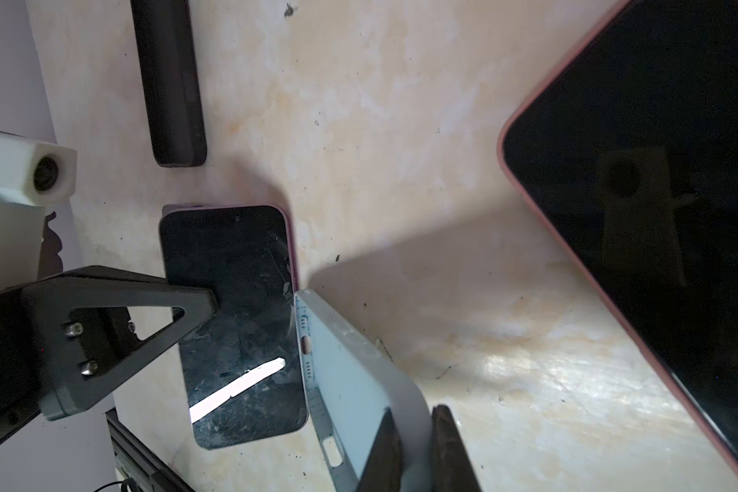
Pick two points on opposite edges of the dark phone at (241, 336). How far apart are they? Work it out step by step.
Real size ≈ 14.3 cm
Edge pixels: (219, 208), (259, 439)
Apparent size = sqrt((259 - 219)^2 + (439 - 208)^2) = 234 px
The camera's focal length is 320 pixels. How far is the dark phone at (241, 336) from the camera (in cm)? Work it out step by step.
Depth = focal length * real size / apparent size = 320 * 14.3 / 234 = 19.6 cm
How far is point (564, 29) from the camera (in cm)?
11.1
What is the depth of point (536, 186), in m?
0.114
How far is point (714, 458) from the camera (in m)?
0.108
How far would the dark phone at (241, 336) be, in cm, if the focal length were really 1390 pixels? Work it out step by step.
Depth = focal length * real size / apparent size = 1390 * 14.3 / 234 = 84.9 cm
